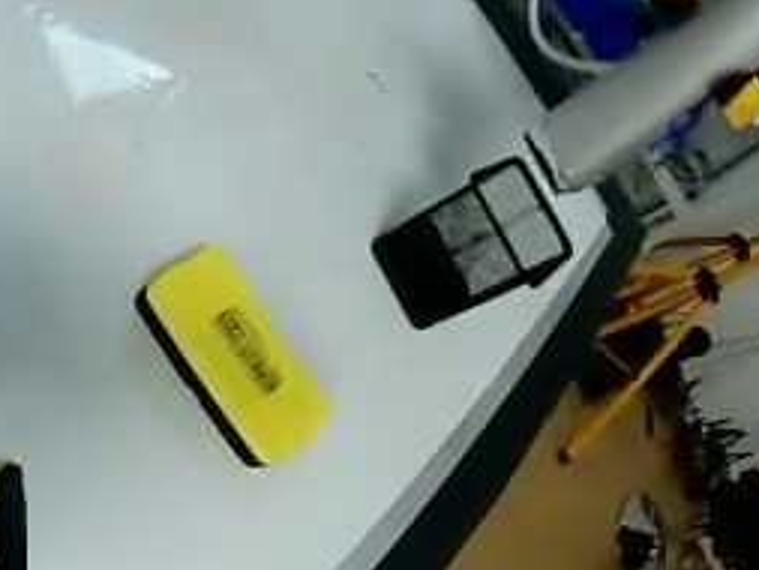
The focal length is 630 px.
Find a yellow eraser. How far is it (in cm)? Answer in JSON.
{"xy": [202, 310], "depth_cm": 29.5}
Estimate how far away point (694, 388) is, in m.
2.482
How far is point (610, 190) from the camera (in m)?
0.799
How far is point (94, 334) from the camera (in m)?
0.274
